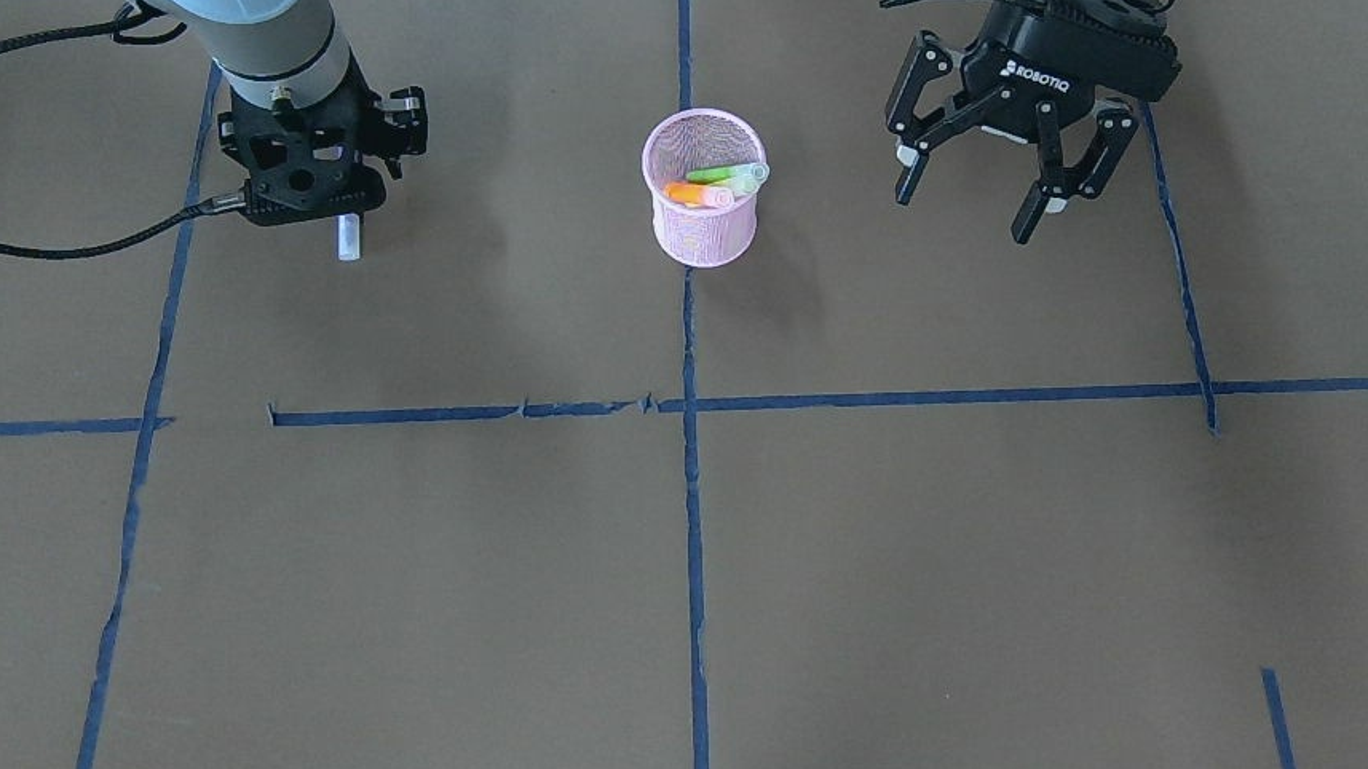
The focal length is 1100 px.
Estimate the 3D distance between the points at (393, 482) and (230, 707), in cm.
17.6
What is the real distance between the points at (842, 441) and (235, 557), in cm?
44.0
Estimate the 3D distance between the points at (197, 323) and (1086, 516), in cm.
68.6
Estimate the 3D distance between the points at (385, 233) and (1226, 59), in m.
0.74
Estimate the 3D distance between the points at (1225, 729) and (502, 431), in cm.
54.8
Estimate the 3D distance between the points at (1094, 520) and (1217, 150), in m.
0.35
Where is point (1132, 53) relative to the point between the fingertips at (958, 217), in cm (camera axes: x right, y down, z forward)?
6.0, -7.4, -15.6
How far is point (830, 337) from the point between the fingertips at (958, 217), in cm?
19.0
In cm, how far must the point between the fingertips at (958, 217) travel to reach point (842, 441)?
21.2
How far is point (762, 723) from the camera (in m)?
0.75
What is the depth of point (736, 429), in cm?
82.5
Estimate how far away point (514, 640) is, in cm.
76.0
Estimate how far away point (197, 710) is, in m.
0.74
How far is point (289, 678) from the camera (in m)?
0.75
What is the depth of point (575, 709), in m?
0.74
